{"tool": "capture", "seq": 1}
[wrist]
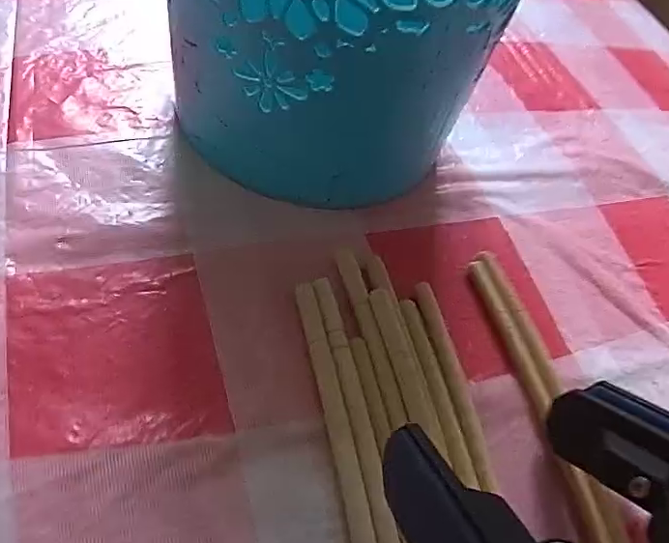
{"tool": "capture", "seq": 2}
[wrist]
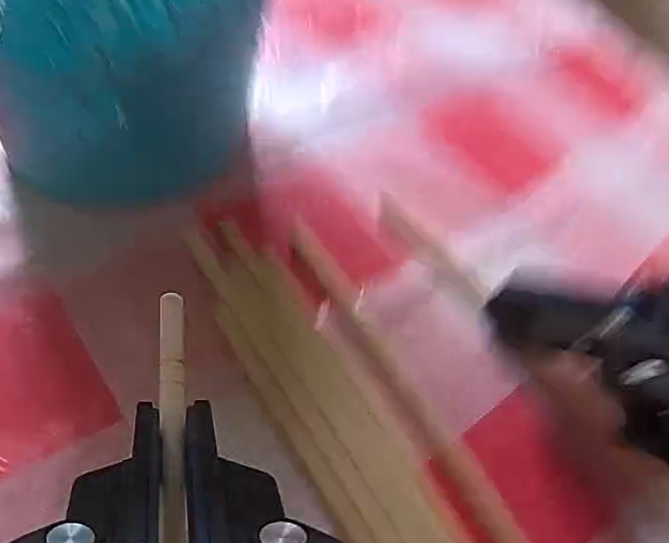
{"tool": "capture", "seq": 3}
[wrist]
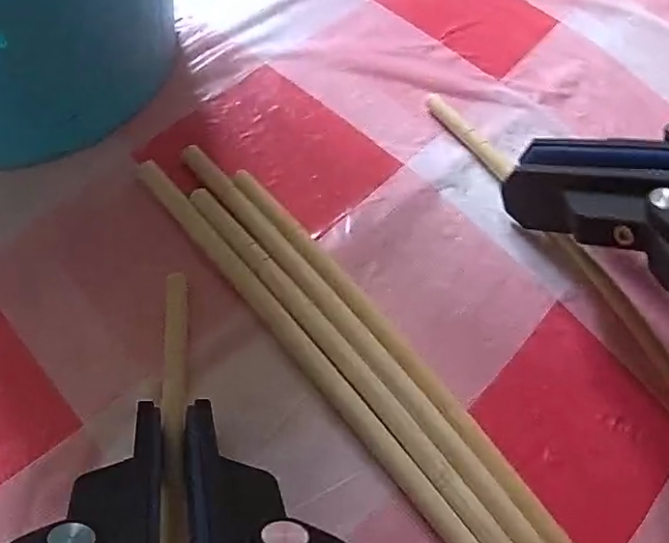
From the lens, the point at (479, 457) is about 13.3 cm away.
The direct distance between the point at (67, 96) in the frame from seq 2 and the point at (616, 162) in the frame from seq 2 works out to 25.1 cm.
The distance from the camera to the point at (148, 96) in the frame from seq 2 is 16.3 cm.
